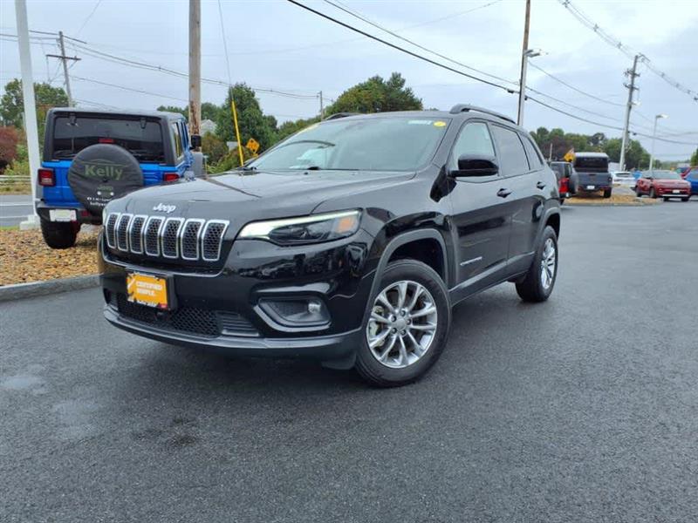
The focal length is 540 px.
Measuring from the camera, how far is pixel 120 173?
21.9 feet

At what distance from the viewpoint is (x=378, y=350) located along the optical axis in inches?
134

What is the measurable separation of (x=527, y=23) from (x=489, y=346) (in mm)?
26500

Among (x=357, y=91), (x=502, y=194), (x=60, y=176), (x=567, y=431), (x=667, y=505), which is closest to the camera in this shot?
(x=667, y=505)

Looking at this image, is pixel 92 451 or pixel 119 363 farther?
pixel 119 363

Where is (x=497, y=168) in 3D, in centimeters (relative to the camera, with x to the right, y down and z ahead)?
(112, -70, 408)

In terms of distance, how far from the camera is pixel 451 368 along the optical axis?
384 cm

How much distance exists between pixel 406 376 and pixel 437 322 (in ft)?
1.39

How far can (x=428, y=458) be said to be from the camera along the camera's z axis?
265cm

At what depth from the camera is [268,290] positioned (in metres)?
2.87

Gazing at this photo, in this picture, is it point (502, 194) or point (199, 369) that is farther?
point (502, 194)

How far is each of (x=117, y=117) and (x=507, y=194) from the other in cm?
573

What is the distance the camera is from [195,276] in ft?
9.61

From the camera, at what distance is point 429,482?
96.4 inches

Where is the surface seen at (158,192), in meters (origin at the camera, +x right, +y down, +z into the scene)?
(-1.19, -0.43, 3.39)

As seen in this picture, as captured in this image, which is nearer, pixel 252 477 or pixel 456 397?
pixel 252 477

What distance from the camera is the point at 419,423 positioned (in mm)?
3004

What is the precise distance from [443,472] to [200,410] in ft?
4.75

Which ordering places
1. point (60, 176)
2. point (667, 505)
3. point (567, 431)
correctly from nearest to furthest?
point (667, 505) < point (567, 431) < point (60, 176)

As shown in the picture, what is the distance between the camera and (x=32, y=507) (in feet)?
7.38

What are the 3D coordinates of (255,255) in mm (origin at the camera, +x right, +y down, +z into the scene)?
(-492, -30, 2854)

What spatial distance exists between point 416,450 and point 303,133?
10.3ft

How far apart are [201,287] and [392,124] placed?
88.1 inches
